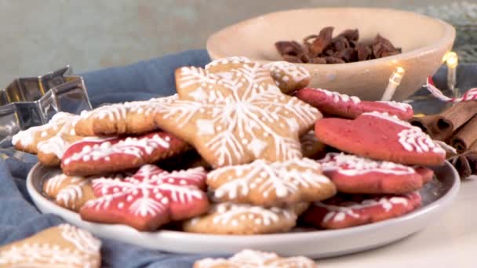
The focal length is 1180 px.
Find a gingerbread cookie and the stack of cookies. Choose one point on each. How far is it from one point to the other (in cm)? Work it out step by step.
Gingerbread cookie: pixel (236, 115), depth ≈ 67.4 cm
Stack of cookies: pixel (238, 154), depth ≈ 65.5 cm
Offset across the image ≈ 2.2 cm
Depth offset = 67.4 − 65.5 = 1.9 cm
Total distance = √(offset across the image² + depth offset²) = √(2.2² + 1.9²) = 2.9 cm
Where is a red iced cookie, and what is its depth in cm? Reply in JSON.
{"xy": [380, 139], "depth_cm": 65.8}
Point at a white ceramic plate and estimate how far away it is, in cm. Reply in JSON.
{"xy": [278, 240], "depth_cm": 61.0}
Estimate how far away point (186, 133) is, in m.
0.663
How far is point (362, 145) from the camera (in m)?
0.647
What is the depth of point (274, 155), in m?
0.659
